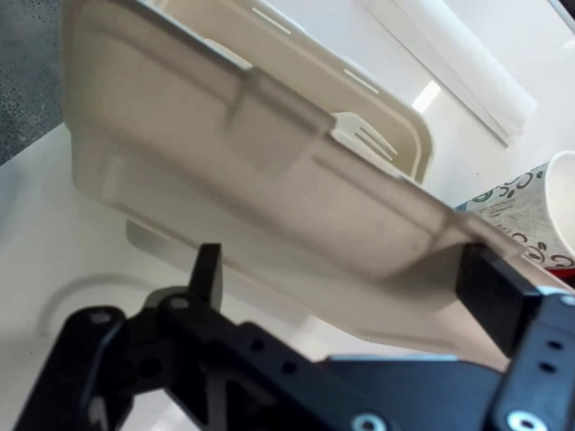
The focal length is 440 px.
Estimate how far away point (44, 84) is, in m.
1.154
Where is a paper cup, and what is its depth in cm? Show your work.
Position in the image: (554, 207)
Edge pixels: (523, 175), (572, 267)
Size in the image = √((572 - 523)² + (267 - 175)²) = 104 px
True size ≈ 7.2 cm
Depth = focal length × true size / size in the image = 440 × 7.2 / 104 = 30.5 cm
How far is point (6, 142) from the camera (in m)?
1.078
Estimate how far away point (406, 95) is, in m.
0.434
